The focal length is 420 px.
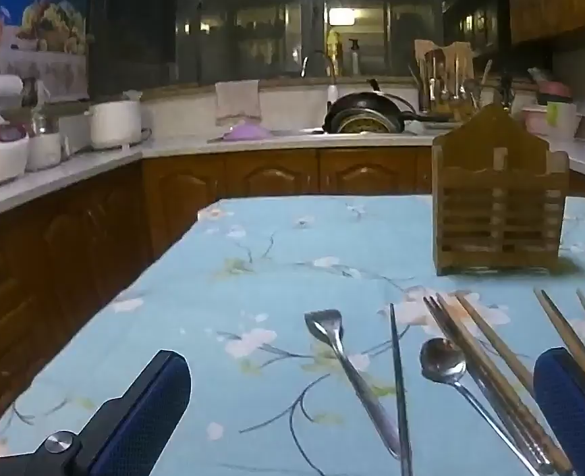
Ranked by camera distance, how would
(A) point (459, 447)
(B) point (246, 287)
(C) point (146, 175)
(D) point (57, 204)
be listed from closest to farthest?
(A) point (459, 447)
(B) point (246, 287)
(D) point (57, 204)
(C) point (146, 175)

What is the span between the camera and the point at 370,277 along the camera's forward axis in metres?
0.45

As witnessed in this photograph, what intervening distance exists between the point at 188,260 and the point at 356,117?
1.22 metres

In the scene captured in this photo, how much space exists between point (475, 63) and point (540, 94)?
35.9 cm

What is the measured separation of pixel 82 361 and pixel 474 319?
34.2 cm

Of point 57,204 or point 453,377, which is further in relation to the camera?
point 57,204

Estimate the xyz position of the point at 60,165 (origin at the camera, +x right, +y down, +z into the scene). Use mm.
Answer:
(-810, -240, 1309)

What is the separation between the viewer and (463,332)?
0.33 meters

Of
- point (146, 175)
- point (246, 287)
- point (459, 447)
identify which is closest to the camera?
point (459, 447)

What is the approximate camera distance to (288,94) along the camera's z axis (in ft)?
6.43

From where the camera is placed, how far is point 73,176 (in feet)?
3.59

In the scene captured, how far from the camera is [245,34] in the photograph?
1.99 metres

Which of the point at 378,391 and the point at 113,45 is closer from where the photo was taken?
the point at 378,391

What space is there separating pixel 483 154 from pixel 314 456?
1.178 ft

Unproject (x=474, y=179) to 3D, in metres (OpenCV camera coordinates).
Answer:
(0.191, -0.062, 0.421)

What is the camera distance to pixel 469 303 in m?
0.38

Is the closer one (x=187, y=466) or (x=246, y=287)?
(x=187, y=466)

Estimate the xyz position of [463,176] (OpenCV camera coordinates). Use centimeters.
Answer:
(17.9, -6.5, 42.4)

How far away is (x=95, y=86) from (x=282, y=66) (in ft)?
3.13

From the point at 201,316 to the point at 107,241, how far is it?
1037 mm

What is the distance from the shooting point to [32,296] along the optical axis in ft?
2.98

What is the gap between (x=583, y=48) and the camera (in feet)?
4.66

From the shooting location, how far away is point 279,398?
10.91 inches
